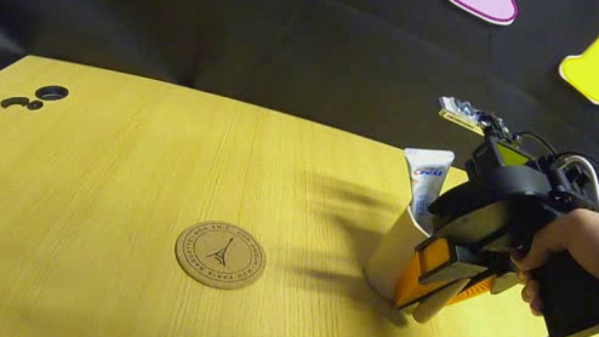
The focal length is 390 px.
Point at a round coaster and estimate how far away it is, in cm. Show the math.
Pixel: (218, 249)
Endpoints: (177, 255), (264, 255)
Size in the image = 264 - 177 = 87 px
Actual size: about 8.7 cm
Depth = focal length * actual size / size in the image = 390 * 8.7 / 87 = 39.0 cm
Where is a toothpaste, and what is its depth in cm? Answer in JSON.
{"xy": [428, 161], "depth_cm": 32.9}
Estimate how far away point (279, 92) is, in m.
0.614
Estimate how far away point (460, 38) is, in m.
0.484
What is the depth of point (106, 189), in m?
0.396
